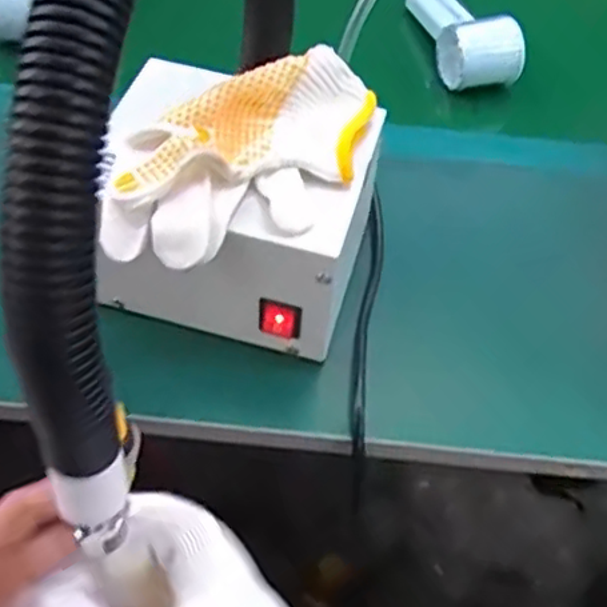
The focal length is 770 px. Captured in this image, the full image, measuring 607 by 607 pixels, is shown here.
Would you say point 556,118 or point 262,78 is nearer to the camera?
point 262,78

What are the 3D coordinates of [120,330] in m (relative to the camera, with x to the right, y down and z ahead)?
(-0.110, 0.016, 0.464)

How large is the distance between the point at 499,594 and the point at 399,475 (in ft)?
0.663

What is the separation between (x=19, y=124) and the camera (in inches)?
8.32

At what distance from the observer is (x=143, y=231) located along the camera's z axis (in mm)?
406

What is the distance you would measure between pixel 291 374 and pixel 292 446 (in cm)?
4.8

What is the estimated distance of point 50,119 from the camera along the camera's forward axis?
0.691 ft

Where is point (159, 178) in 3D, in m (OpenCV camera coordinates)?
(-0.075, -0.065, 0.398)

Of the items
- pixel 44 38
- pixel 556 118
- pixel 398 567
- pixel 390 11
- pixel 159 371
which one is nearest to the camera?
pixel 44 38

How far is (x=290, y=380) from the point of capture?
484 mm

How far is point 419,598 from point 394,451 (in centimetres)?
67.1

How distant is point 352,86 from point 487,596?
82.2cm

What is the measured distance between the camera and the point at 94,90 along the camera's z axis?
22.2 cm

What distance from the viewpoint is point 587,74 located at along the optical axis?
93.1 centimetres

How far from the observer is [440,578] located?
1060mm

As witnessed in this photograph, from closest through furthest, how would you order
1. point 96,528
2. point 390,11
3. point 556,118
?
point 96,528
point 390,11
point 556,118

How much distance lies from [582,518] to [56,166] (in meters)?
1.019

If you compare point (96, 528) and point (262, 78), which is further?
point (262, 78)

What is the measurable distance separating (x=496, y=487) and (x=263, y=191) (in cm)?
81.5

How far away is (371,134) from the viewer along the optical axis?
46.1 centimetres

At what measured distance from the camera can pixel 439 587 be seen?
1.055 meters

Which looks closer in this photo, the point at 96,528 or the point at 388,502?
the point at 96,528

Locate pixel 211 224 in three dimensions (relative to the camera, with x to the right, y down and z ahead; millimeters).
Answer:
(-48, -41, 396)
